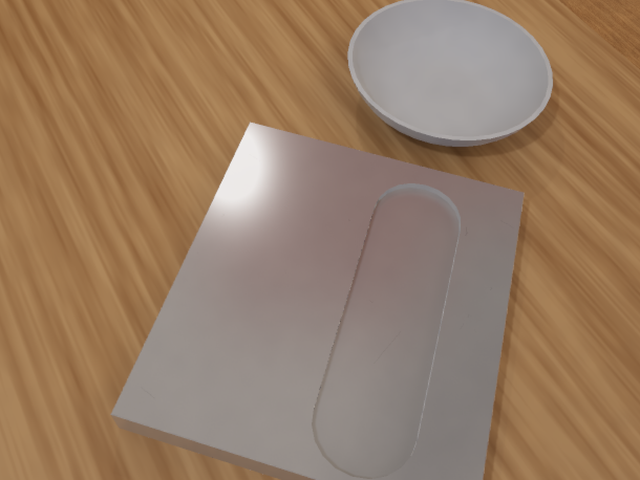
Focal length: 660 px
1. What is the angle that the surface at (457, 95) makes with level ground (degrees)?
0
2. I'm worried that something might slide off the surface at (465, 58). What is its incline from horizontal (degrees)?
29
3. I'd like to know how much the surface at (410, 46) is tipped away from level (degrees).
36
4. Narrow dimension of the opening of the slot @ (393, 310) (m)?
0.050
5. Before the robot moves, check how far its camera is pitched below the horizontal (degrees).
57
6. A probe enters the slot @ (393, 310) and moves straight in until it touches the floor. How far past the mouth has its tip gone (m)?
0.004
